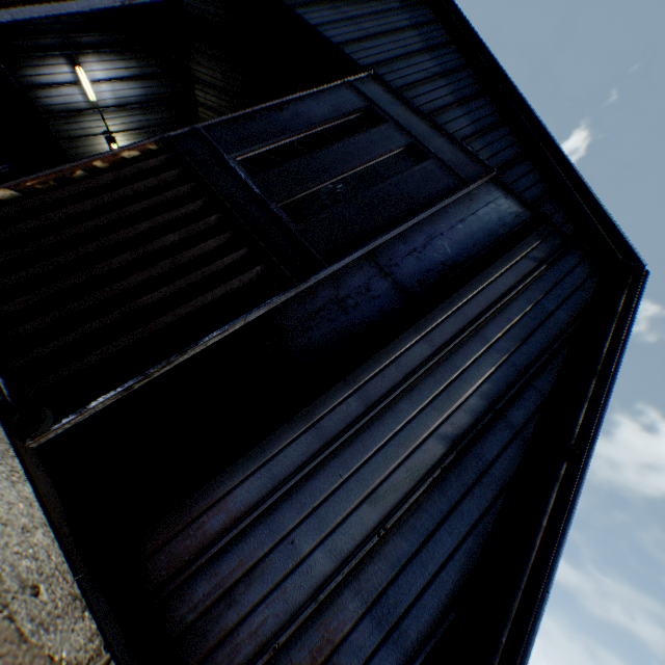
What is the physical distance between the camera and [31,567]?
3.16 metres

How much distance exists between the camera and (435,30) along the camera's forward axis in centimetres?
1170

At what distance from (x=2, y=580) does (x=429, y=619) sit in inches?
179

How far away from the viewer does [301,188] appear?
702cm

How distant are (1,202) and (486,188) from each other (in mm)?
10013

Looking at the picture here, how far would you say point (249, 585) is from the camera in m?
4.12

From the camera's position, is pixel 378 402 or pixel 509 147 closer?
pixel 378 402

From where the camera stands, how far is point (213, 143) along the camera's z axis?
7.14 meters

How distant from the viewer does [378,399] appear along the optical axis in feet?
17.8

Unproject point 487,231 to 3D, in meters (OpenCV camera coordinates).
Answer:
(3.53, -2.30, 7.56)

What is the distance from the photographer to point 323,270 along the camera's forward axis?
611 centimetres

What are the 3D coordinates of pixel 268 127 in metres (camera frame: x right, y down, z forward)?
(-1.49, -4.78, 7.74)

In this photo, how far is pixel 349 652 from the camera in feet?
13.1

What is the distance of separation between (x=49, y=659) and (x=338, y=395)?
12.9 feet

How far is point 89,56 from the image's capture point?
17094 mm

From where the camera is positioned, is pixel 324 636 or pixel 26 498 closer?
pixel 26 498

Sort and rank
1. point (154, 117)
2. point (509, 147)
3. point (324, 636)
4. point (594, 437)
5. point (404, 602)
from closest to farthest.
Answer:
point (324, 636) < point (404, 602) < point (594, 437) < point (509, 147) < point (154, 117)

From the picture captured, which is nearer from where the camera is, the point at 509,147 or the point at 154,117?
the point at 509,147

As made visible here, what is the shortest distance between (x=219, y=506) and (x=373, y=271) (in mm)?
4710

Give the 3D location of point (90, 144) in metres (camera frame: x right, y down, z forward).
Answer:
(-14.87, -11.55, 20.47)

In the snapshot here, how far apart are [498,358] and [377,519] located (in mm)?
3540

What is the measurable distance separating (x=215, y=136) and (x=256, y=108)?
1391 millimetres

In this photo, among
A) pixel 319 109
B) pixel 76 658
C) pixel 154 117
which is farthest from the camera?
pixel 154 117
